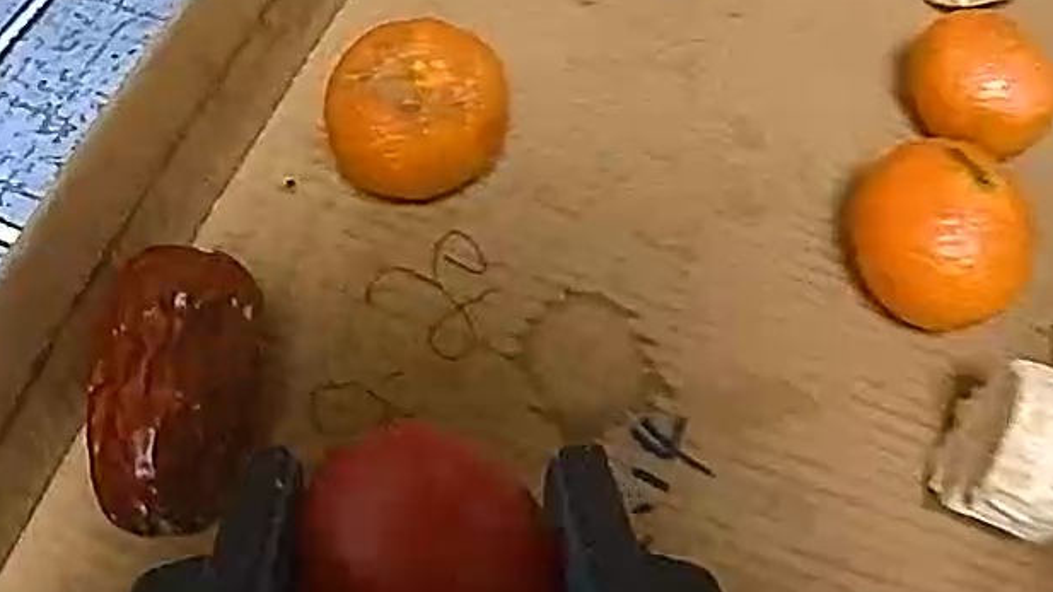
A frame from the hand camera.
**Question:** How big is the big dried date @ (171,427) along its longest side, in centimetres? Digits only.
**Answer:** 4.3

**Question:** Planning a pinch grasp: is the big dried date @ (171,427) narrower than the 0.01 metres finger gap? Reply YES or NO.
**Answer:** NO.

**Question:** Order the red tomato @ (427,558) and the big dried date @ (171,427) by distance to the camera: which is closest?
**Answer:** red tomato

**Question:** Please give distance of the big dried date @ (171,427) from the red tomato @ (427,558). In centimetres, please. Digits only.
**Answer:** 5.3

